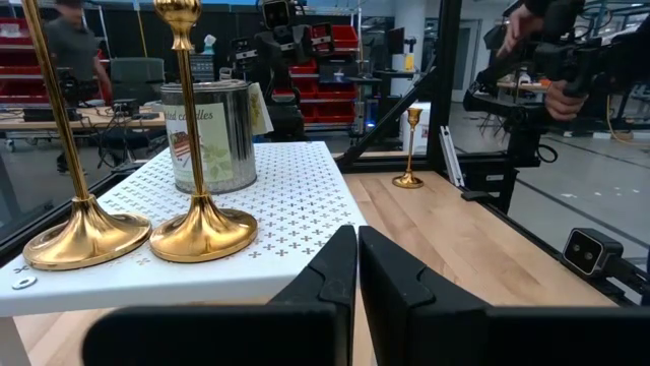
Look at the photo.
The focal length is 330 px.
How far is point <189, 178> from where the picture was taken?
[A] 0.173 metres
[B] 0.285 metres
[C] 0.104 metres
B
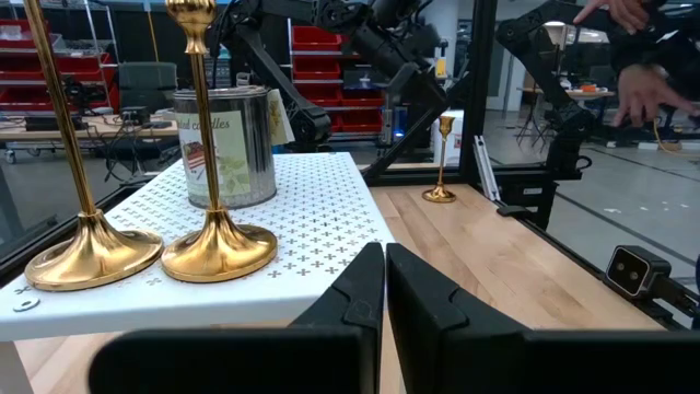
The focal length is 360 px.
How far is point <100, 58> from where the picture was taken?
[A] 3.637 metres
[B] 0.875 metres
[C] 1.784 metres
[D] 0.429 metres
A
